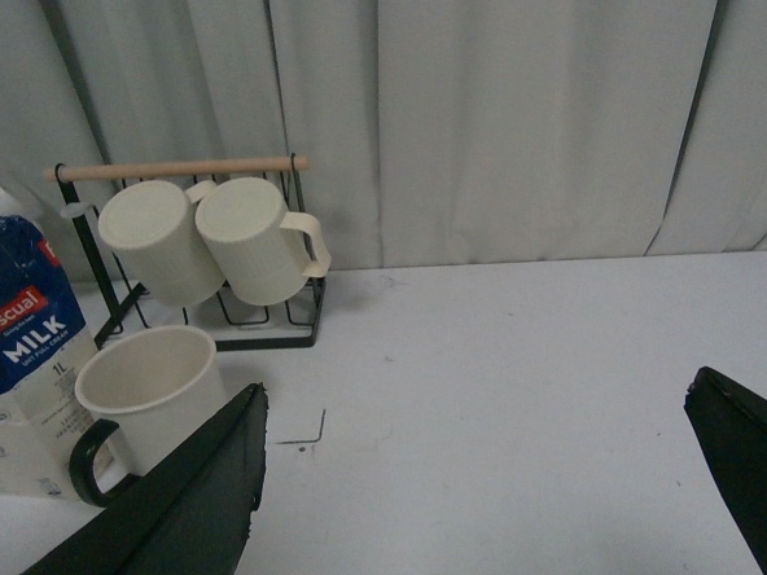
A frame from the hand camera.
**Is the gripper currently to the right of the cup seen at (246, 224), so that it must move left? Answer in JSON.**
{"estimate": true}

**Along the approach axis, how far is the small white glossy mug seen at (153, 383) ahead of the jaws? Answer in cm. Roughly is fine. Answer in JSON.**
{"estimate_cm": 24}

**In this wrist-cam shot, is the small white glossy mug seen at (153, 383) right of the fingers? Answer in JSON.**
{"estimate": false}

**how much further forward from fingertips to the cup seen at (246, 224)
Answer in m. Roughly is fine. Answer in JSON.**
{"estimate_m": 0.31}

